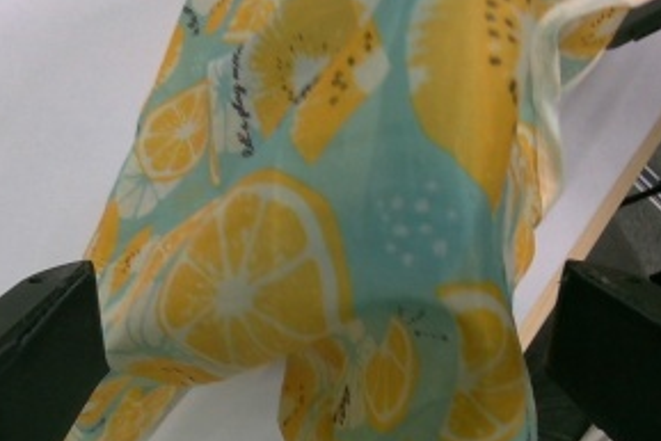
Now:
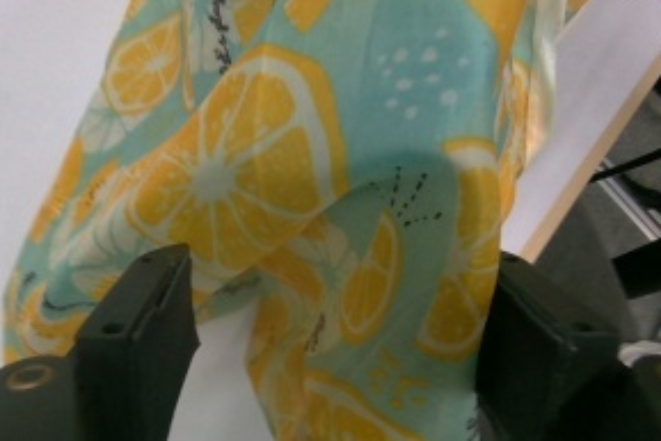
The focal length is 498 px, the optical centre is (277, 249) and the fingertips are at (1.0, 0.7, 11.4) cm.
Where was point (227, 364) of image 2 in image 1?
[260, 412]
